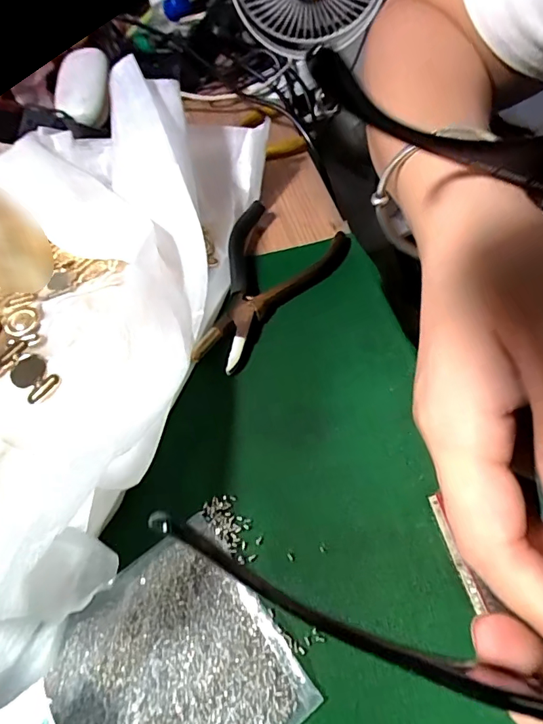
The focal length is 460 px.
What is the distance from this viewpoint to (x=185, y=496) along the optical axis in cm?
23.2

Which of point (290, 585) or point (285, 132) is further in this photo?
point (285, 132)

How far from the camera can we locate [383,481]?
0.230 m

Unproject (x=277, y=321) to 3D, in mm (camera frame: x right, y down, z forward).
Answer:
(4, -27, 304)

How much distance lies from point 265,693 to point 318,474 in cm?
9.6

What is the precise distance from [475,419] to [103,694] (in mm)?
179

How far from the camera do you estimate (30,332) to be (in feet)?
0.933

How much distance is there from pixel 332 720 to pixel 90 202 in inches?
12.73

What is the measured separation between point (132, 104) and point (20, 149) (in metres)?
0.089

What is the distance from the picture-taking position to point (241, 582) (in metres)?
0.207

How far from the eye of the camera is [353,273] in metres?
0.319

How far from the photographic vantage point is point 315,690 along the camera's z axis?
181 mm

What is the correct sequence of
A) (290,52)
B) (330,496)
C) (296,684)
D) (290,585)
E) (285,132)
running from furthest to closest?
(290,52) > (285,132) > (330,496) > (290,585) > (296,684)

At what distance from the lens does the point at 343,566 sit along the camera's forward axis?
209mm

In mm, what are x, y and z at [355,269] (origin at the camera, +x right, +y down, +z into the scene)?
(59, -65, 323)

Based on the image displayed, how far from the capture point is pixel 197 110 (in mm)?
513

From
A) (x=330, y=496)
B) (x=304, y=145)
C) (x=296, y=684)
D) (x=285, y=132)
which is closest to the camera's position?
(x=296, y=684)

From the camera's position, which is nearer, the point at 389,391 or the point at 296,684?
the point at 296,684

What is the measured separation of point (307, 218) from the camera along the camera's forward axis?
0.366m

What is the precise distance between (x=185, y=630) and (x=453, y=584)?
11.6cm

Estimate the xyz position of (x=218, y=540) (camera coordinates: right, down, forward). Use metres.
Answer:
(-0.025, 0.085, 0.220)

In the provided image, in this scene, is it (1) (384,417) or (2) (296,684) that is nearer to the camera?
(2) (296,684)

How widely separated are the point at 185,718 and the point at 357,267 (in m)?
0.267
